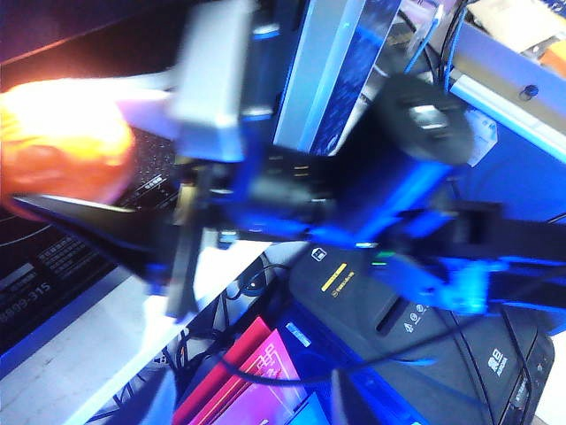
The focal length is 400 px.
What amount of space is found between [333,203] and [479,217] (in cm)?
9.2

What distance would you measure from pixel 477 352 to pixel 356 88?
558 millimetres

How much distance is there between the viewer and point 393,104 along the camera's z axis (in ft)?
0.652

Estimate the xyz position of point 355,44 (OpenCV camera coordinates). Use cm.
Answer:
(5.0, -12.9, 30.9)

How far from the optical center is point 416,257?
0.819 ft

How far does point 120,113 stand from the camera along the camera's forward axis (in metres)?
0.223

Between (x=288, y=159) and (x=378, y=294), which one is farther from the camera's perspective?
(x=378, y=294)

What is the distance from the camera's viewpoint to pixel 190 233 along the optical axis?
0.688 feet

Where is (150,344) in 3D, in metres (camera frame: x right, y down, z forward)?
(-0.118, 0.111, 0.340)

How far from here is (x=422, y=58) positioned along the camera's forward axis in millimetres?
622

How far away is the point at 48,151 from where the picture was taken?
0.196 metres

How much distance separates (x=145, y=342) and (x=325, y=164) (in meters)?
0.220

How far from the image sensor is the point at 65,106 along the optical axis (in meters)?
0.205

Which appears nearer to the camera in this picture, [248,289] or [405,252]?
[405,252]

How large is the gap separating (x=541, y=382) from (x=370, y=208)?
2.336 ft

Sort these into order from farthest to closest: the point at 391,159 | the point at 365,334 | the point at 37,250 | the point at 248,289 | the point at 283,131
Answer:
the point at 248,289 > the point at 365,334 > the point at 283,131 > the point at 37,250 > the point at 391,159

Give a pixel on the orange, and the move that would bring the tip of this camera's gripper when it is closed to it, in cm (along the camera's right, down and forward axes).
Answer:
(62, 142), offset (-10.4, -7.3, 10.5)

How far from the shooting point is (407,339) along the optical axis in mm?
658
